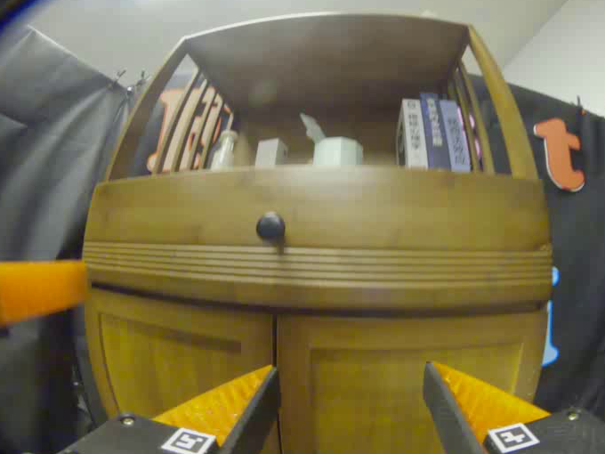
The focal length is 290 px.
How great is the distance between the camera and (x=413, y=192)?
0.207 metres

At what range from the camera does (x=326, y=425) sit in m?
0.188

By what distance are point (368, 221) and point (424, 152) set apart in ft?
0.851

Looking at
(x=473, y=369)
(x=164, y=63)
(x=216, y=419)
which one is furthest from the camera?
(x=164, y=63)

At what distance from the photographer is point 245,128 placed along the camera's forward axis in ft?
2.029

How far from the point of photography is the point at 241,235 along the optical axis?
22.2cm

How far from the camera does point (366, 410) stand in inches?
7.33

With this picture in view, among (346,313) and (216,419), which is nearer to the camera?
(216,419)

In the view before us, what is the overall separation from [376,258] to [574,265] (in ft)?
2.380

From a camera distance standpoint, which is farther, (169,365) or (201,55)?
(201,55)

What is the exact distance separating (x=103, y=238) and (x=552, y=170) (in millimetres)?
1020

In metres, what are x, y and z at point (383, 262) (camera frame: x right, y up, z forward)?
(0.058, -0.028, 0.195)

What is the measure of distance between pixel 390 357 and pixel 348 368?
0.035 m

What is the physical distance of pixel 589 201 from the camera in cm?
50.9

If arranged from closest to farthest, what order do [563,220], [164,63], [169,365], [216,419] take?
[216,419] < [169,365] < [164,63] < [563,220]

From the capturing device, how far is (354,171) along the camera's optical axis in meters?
0.221

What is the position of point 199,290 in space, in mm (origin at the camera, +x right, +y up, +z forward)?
(-86, -57, 219)

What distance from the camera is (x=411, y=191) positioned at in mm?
207

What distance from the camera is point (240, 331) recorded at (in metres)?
0.222

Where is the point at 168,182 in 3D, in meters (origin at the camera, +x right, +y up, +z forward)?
(-0.131, 0.051, 0.254)

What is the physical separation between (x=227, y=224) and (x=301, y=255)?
0.069m

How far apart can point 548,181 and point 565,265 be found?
0.288 meters
